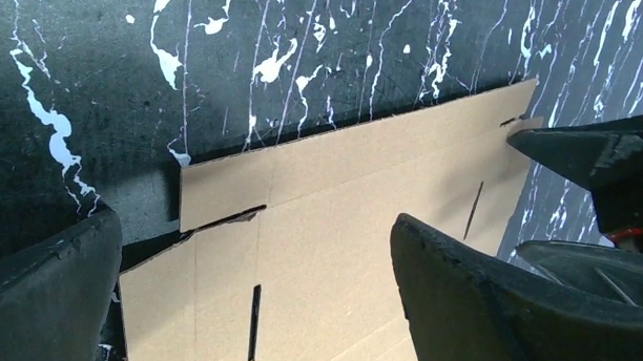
the cardboard at (x=267, y=324) z distance from camera ... 8.7 inches
hand lateral shift for the cardboard at (x=267, y=324) ... right by 0.2 inches
